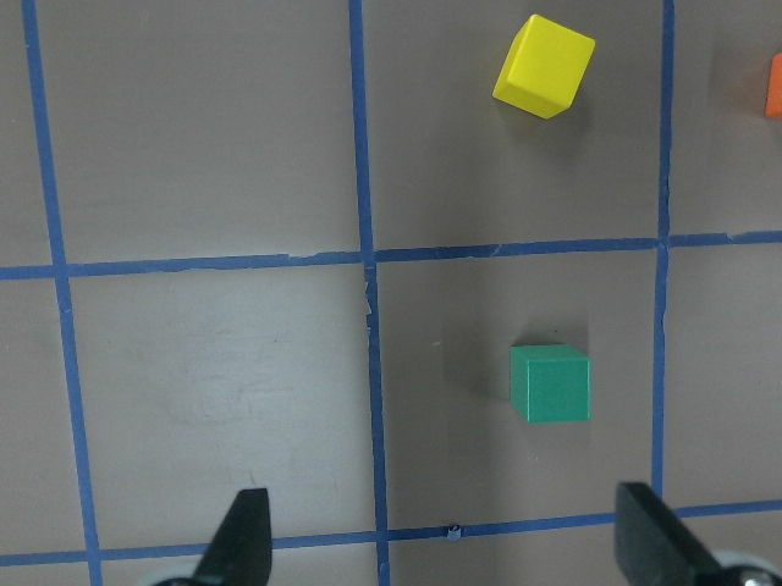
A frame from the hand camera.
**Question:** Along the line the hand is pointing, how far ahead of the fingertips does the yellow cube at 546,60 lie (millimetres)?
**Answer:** Estimated 254 millimetres.

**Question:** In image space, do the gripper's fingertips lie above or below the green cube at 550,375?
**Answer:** In the picture, the gripper's fingertips are below the green cube at 550,375.

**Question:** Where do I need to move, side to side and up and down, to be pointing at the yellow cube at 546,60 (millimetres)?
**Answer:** Roughly 91 millimetres to the right and 192 millimetres up.

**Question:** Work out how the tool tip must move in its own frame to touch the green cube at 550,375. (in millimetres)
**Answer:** Measured from the fingertips in the tool frame, the green cube at 550,375 lies 101 millimetres to the right, 31 millimetres down and 257 millimetres forward.

